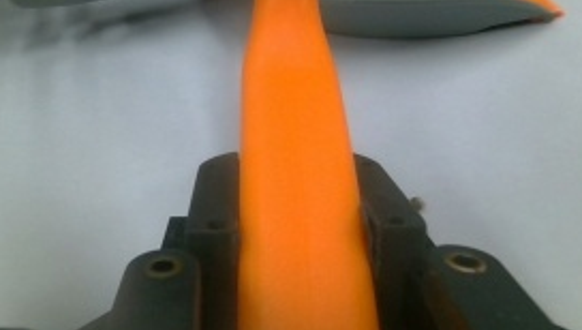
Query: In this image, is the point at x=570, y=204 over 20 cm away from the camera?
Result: nope
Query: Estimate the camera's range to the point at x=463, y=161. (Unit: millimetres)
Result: 176 mm
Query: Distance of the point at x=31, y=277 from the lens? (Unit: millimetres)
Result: 160 mm
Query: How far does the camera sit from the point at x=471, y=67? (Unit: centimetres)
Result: 20.8 cm
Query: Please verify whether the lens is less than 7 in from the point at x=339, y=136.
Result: yep
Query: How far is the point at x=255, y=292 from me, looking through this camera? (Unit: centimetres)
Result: 7.6 cm
